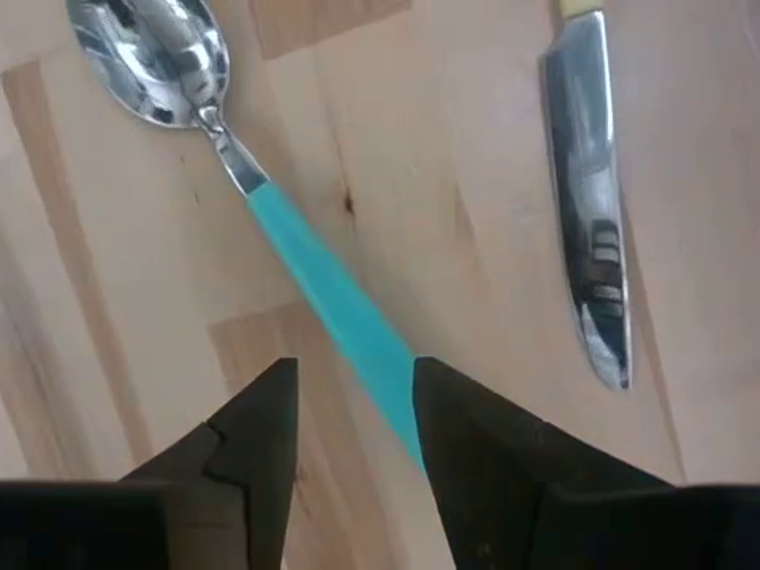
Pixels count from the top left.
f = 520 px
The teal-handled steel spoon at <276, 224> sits 57 millimeters from the gripper's fingertips.
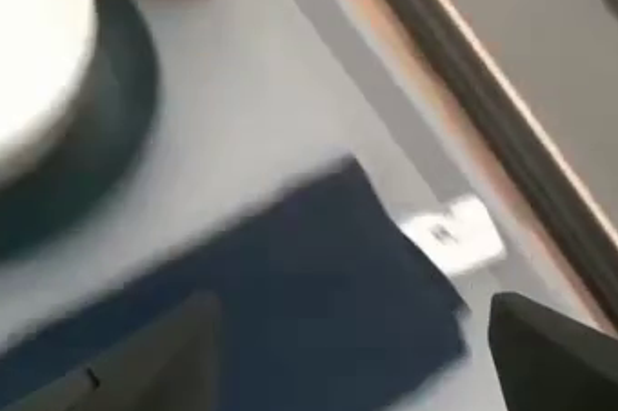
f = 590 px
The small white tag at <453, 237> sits 227 millimeters from the gripper's fingertips.
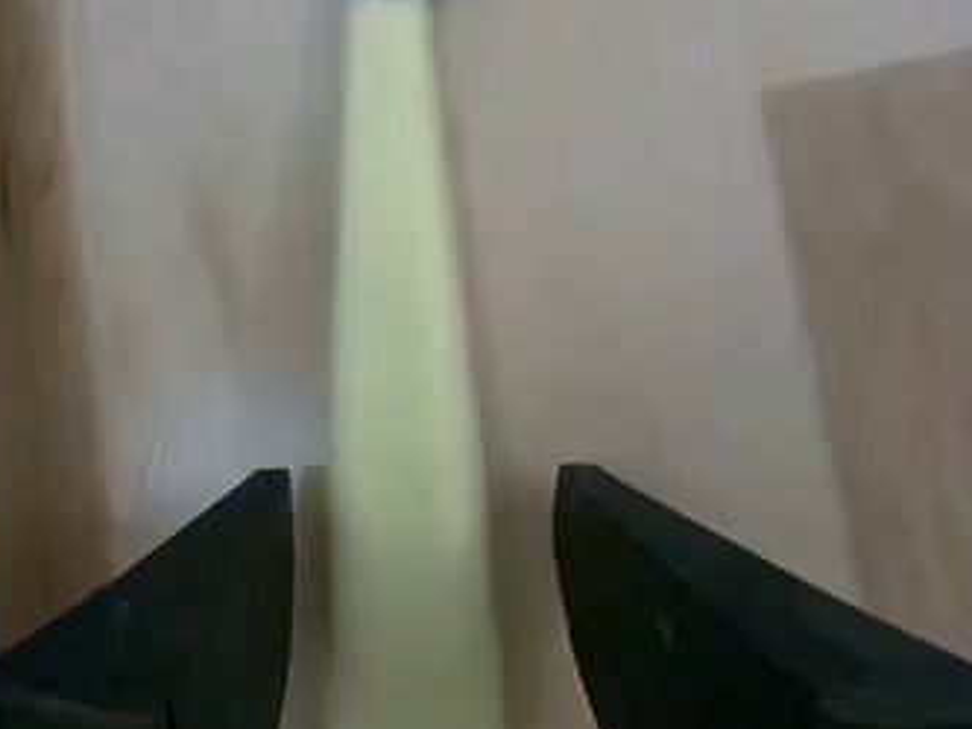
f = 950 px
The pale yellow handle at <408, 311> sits 24 millimeters from the gripper's fingertips.
